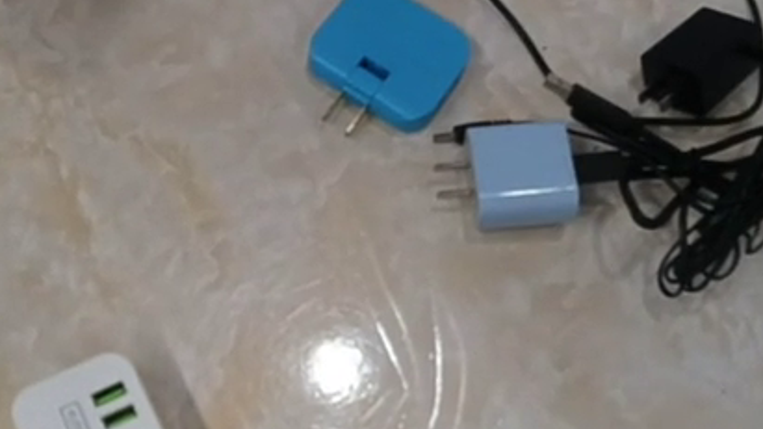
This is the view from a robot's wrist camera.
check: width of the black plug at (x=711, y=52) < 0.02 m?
no

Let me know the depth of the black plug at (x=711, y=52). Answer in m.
Looks like 0.417 m.

